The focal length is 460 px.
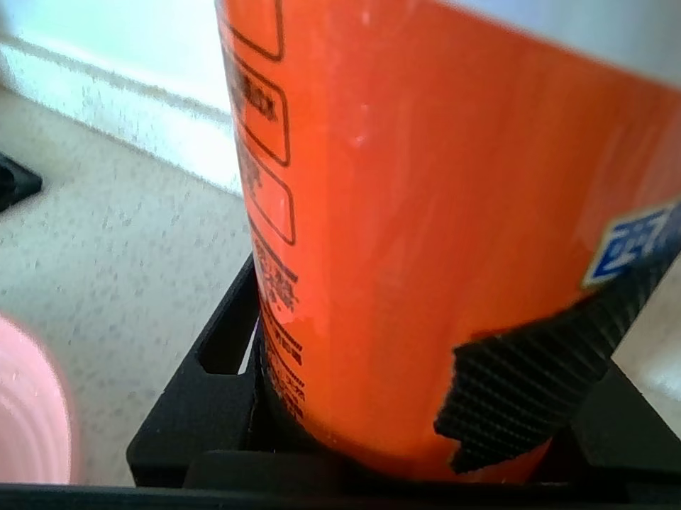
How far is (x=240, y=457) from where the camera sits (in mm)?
65

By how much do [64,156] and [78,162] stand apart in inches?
0.62

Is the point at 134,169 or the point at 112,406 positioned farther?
the point at 134,169

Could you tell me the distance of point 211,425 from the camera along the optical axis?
73 millimetres

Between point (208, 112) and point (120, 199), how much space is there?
76 millimetres

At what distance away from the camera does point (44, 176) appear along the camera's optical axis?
0.29 m

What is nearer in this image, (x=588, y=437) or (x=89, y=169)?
(x=588, y=437)

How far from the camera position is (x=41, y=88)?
0.35 metres

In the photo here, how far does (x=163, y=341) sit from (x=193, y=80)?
0.472 feet

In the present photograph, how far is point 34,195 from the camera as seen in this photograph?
0.909ft

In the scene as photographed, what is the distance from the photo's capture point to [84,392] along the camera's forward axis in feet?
0.57

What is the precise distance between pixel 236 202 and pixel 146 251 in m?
0.06

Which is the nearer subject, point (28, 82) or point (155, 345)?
point (155, 345)

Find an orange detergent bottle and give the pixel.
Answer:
[442, 213]

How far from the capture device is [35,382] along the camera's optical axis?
0.517 feet

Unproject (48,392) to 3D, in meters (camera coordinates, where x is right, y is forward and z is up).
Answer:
(-0.097, 0.152, -0.046)

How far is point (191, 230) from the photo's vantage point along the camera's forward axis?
9.79 inches

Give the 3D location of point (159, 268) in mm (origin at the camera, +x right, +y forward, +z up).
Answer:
(-89, 228, -7)
